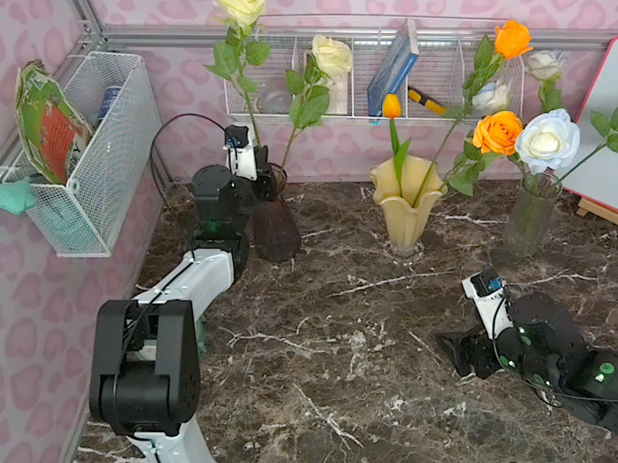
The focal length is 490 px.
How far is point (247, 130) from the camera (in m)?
0.78
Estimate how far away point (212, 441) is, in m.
0.84
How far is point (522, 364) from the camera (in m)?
0.65
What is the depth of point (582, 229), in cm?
112.9
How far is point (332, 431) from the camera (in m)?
0.85
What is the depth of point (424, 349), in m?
0.94
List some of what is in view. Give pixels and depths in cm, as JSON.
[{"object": "yellow utility knife", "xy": [418, 95], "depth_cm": 99.9}]
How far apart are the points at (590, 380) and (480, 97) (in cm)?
48.3
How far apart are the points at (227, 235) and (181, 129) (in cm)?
52.5
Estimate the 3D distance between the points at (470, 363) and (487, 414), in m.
0.22
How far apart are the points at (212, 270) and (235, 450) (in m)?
0.37
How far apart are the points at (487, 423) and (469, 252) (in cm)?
36.7
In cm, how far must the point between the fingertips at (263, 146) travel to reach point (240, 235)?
22.0
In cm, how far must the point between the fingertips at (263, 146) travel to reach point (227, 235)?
22.0
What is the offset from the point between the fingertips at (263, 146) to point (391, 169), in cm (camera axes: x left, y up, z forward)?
-23.6, -3.6, 5.3
